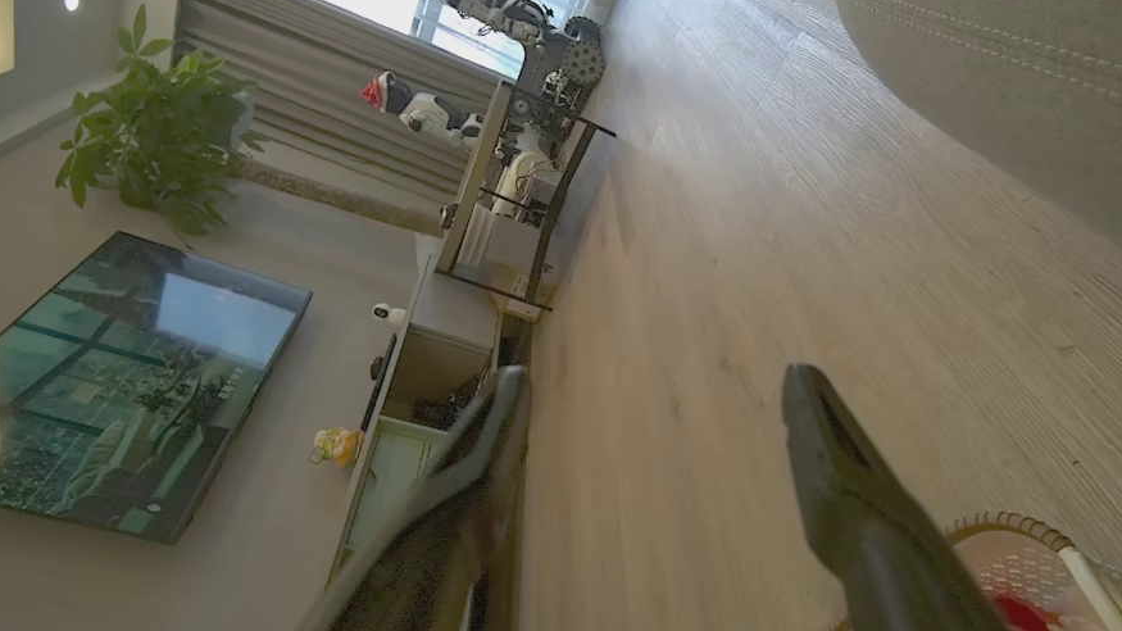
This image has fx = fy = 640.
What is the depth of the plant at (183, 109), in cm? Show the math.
Actual size ≈ 83.4 cm
Opposite edges: (123, 202), (219, 55)
Size in the image = √((219 − 123)² + (202 − 55)²) = 176 px
Distance = focal length × actual size / size in the image = 640 × 83.4 / 176 = 303.3 cm
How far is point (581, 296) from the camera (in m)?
2.161
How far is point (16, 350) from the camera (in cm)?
211.2
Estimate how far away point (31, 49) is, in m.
2.828
